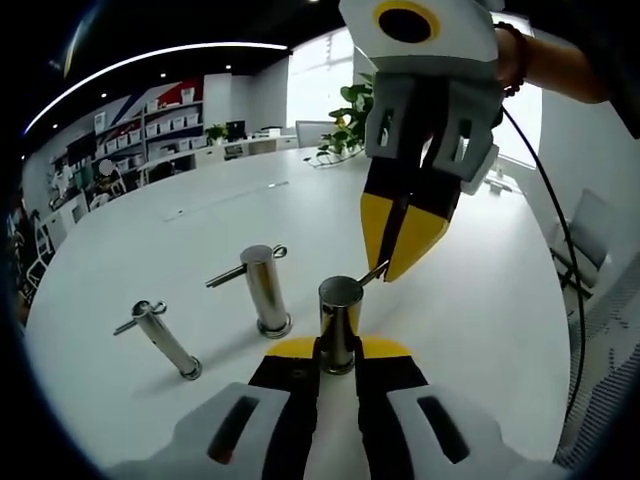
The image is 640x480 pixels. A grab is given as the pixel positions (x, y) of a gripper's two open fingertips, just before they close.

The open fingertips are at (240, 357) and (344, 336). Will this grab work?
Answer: No

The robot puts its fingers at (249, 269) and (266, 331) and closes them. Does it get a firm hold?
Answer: Yes

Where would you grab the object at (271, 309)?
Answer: [[208, 313], [301, 282]]

